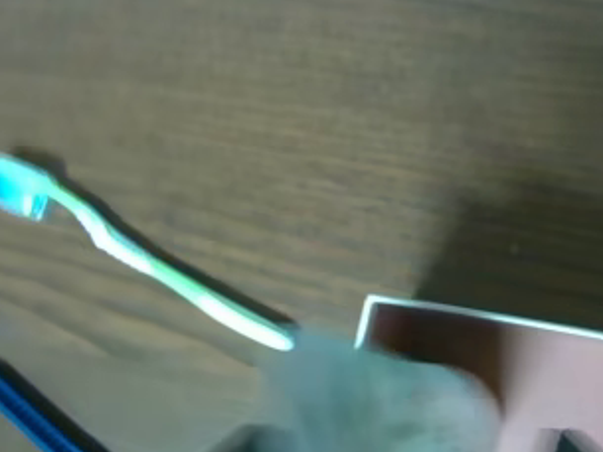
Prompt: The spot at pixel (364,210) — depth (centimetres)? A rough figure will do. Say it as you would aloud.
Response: thirty centimetres

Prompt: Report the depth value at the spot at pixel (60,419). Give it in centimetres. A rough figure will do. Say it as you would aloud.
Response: thirty-three centimetres

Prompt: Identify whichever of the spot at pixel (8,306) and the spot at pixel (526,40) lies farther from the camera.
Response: the spot at pixel (8,306)

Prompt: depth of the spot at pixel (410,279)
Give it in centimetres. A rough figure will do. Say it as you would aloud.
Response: twenty-nine centimetres

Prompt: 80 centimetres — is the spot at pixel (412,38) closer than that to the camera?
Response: yes

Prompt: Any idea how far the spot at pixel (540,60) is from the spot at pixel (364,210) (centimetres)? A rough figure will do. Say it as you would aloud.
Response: eleven centimetres

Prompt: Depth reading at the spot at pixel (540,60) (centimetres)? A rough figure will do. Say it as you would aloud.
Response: twenty-nine centimetres

